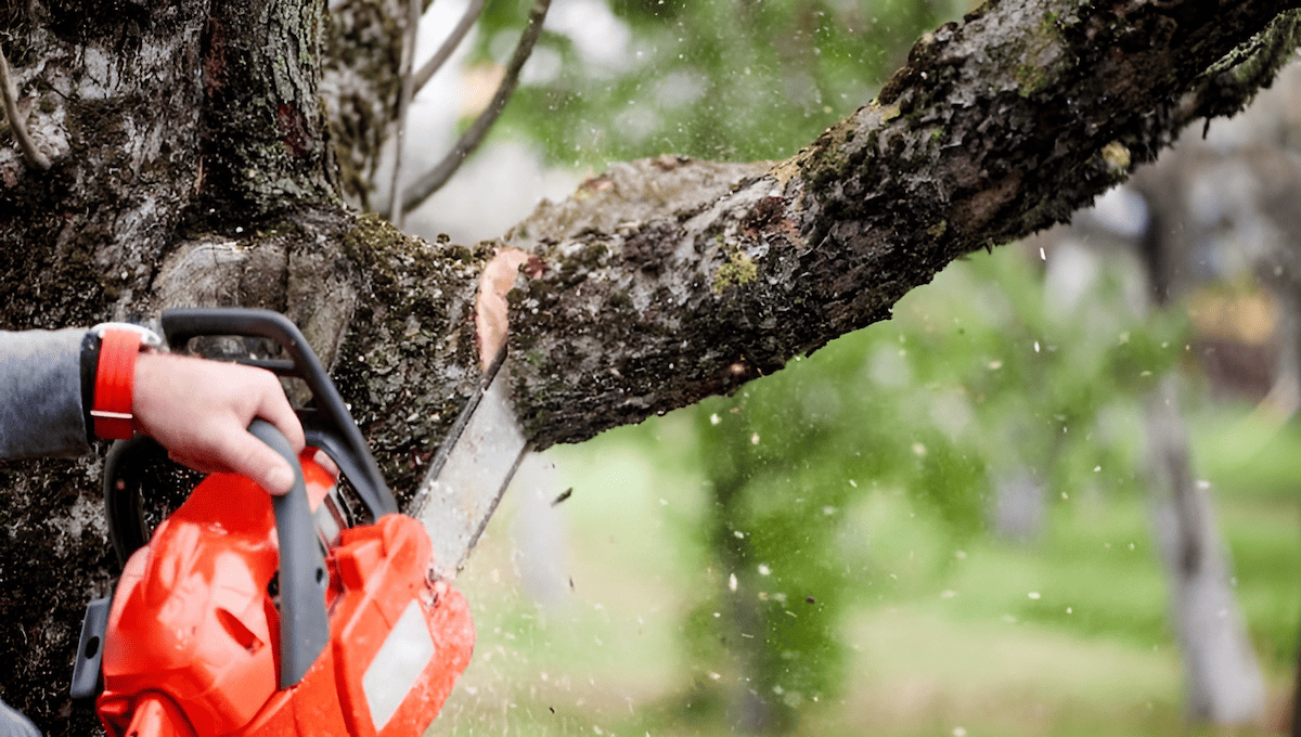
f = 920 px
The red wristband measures 2 centimetres across.
